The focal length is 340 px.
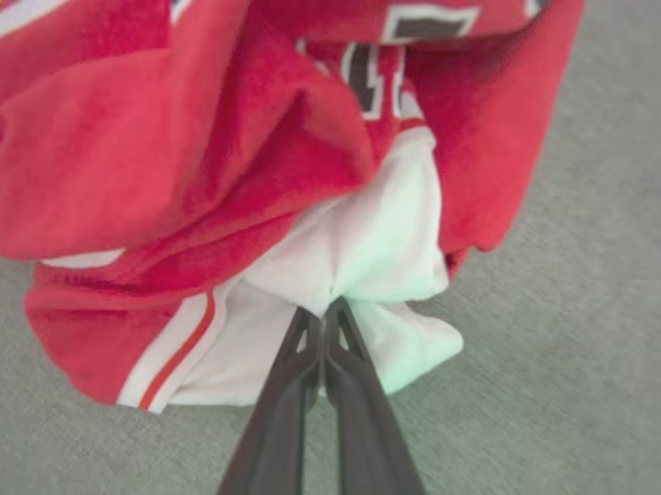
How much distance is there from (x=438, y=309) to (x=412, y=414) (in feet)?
0.135

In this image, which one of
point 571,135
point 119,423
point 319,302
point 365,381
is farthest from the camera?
point 571,135

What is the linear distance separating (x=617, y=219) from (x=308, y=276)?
0.144 metres

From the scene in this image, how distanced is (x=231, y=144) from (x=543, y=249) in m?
0.131

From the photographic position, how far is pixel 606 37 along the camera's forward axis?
6.75 inches

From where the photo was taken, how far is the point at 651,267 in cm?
15.0

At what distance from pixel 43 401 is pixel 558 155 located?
23.9 centimetres

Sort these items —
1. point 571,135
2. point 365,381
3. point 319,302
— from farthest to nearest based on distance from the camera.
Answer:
point 571,135, point 319,302, point 365,381

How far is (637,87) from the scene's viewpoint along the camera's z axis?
168mm

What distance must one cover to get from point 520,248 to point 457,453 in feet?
0.277

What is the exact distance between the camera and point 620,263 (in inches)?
5.83

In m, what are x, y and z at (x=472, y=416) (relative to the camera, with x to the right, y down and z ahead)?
(0.054, 0.065, 0.133)

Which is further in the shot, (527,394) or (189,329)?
(527,394)

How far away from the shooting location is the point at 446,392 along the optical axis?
133 millimetres

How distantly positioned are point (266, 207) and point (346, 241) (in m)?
0.024

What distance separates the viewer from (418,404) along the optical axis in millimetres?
132

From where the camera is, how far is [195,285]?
0.100 metres

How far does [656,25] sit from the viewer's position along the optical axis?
0.182 meters

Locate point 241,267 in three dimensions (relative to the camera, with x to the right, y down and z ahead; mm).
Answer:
(-26, 6, 98)

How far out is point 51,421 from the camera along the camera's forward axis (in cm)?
12.7

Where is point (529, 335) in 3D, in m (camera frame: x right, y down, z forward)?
(0.079, 0.035, 0.138)

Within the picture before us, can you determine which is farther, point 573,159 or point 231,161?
point 573,159

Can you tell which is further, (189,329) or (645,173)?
(645,173)
